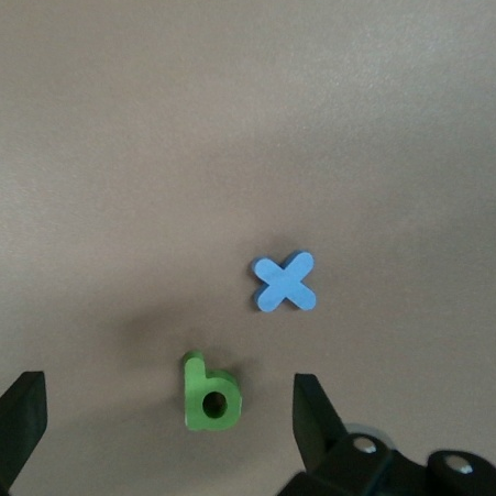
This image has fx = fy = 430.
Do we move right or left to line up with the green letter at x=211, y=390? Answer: right
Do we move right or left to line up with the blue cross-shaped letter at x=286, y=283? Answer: right
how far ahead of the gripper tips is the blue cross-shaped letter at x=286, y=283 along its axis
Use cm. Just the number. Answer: 1.3
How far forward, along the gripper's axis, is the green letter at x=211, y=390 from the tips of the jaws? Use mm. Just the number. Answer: 12
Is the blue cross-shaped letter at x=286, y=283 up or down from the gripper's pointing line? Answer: up
